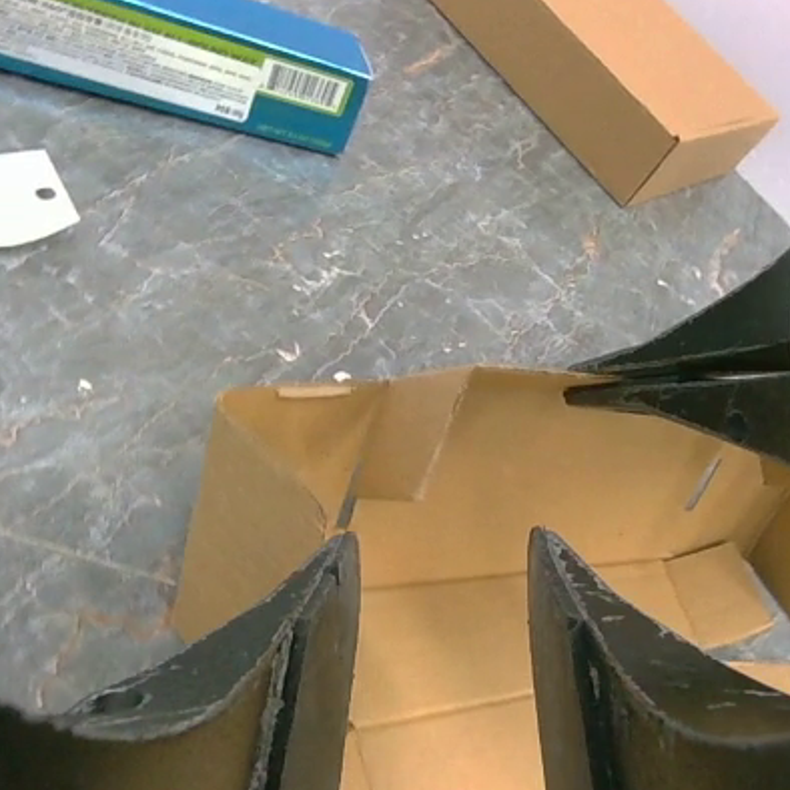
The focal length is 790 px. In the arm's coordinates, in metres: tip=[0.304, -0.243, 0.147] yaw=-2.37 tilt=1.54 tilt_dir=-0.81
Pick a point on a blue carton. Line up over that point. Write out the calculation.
Blue carton: at (153, 39)
Where the gripper would land: (267, 760)
Offset right in the image ≈ -0.108 m
Offset up in the image ≈ 0.289 m
Image right, in the arm's axes = (cos(yaw), sin(yaw)) = (cos(-2.37), sin(-2.37)) = (-0.717, -0.697)
Image up, in the arm's axes = (-sin(yaw), cos(yaw)) = (0.697, -0.717)
Move = offset right × image right + offset up × image up = -0.108 × (-0.717, -0.697) + 0.289 × (0.697, -0.717) = (0.279, -0.132) m
Goal = tip + move = (0.304, -0.243) + (0.279, -0.132) = (0.583, -0.375) m
Distance to move = √(0.279² + (-0.132)²) = 0.309 m
Lined up to begin with (within 0.02 m)? 0.309 ≥ 0.02, so no
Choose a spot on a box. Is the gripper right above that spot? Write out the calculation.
Box: at (528, 470)
Where the gripper would land: (267, 760)
Offset right in the image ≈ 0.067 m
Offset up in the image ≈ 0.093 m
Image right, in the arm's axes = (cos(yaw), sin(yaw)) = (cos(-2.37), sin(-2.37)) = (-0.717, -0.697)
Image up, in the arm's axes = (-sin(yaw), cos(yaw)) = (0.697, -0.717)
Move = offset right × image right + offset up × image up = 0.067 × (-0.717, -0.697) + 0.093 × (0.697, -0.717) = (0.017, -0.113) m
Goal = tip + move = (0.304, -0.243) + (0.017, -0.113) = (0.321, -0.356) m
Distance to move = √(0.017² + (-0.113)²) = 0.114 m
Lined up (within 0.02 m)? 0.114 ≥ 0.02, so no
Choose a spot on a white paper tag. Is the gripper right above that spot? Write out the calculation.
White paper tag: at (3, 199)
Where the gripper would land: (267, 760)
Offset right in the image ≈ -0.138 m
Offset up in the image ≈ 0.190 m
Image right, in the arm's axes = (cos(yaw), sin(yaw)) = (cos(-2.37), sin(-2.37)) = (-0.717, -0.697)
Image up, in the arm's axes = (-sin(yaw), cos(yaw)) = (0.697, -0.717)
Move = offset right × image right + offset up × image up = -0.138 × (-0.717, -0.697) + 0.190 × (0.697, -0.717) = (0.231, -0.040) m
Goal = tip + move = (0.304, -0.243) + (0.231, -0.040) = (0.535, -0.283) m
Distance to move = √(0.231² + (-0.040)²) = 0.234 m
Lined up (within 0.02 m)? 0.234 ≥ 0.02, so no
